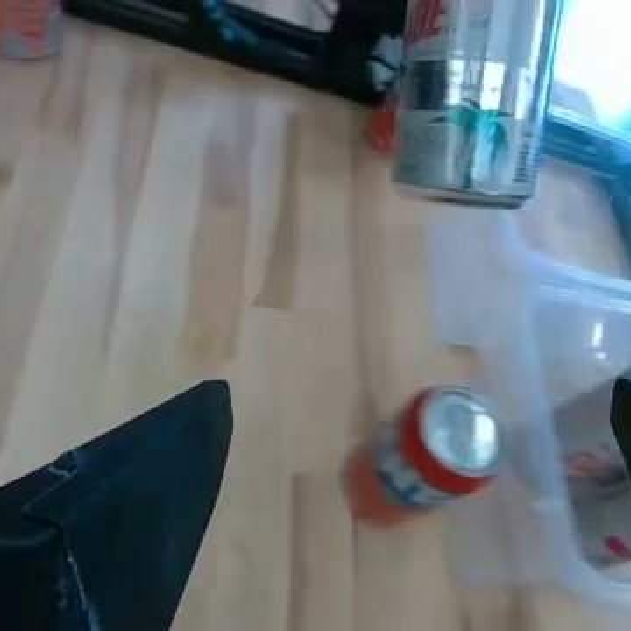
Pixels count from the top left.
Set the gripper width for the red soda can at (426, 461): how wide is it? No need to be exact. About 2 in.
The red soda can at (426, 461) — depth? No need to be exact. Maybe 12 in.
